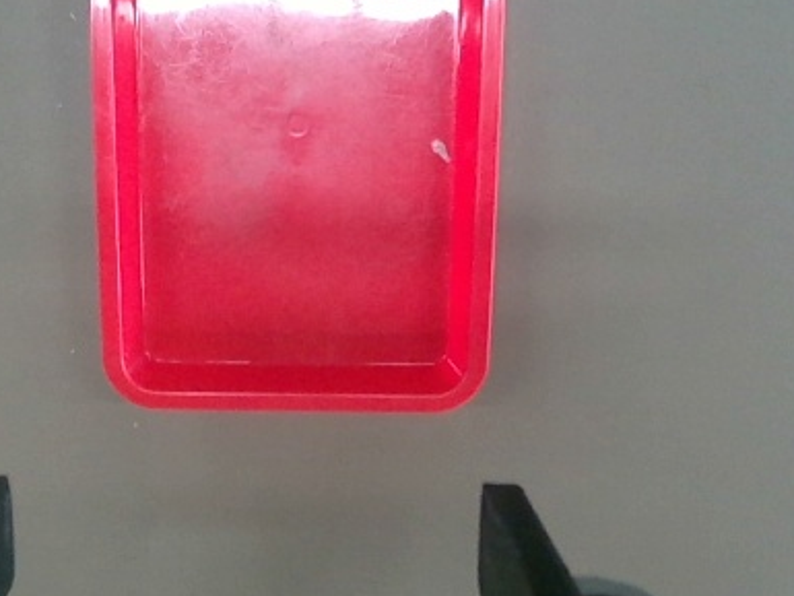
How far do the fingertips need to slide left or right to match up with the plain red tray at pixel column 298, row 62?
9 mm right.
I'm the arm. In my wrist camera, how far is the plain red tray at pixel column 298, row 62 above or below where I'm pointing?
a: 114 mm down
b: 114 mm up
b: 114 mm up
